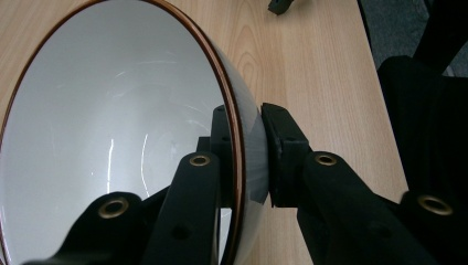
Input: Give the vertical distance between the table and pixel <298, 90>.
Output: Around 0.0 centimetres.
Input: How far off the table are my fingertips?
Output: Around 9.2 centimetres.
